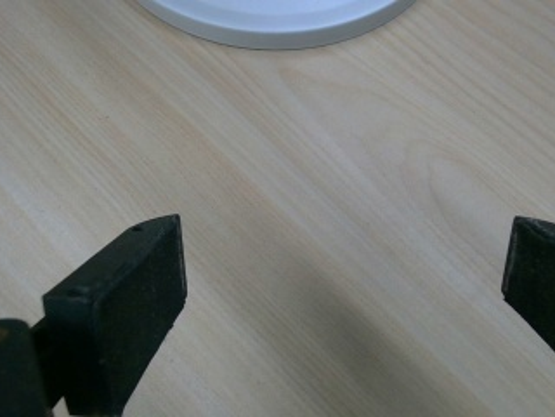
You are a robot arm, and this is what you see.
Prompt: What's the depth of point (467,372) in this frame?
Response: Maybe 14.7cm.

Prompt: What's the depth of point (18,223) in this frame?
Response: Maybe 17.3cm.

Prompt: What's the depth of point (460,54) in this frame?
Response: Maybe 18.8cm.

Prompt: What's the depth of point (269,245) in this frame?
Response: Maybe 16.6cm.

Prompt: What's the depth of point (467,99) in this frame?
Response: Maybe 18.1cm.

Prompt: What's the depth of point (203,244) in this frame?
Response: Maybe 16.7cm.

